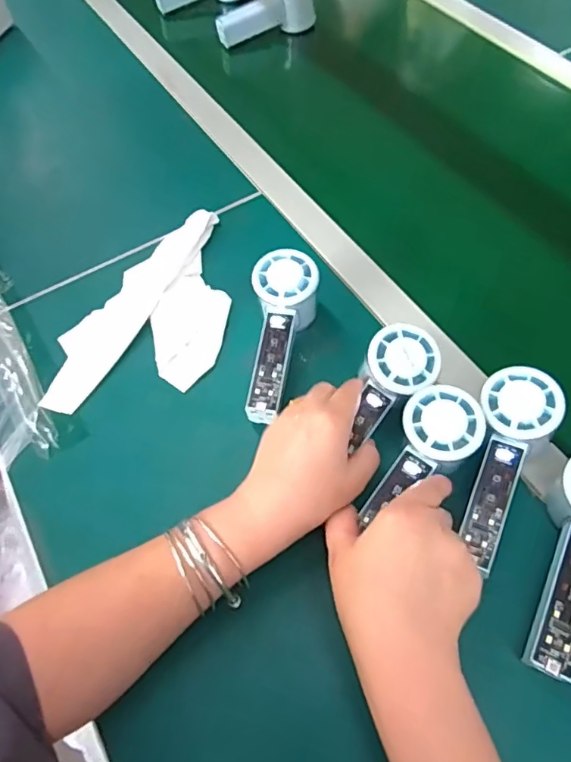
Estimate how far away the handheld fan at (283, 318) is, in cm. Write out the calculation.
Edges: (278, 249), (269, 424)
True span ≈ 15.9 cm
Span in the image = √((278 - 269)² + (424 - 249)²) = 175 px
Focal length ≈ 540 px
Depth = focal length · true span / span in the image = 540 · 15.9 / 175 = 49.1 cm
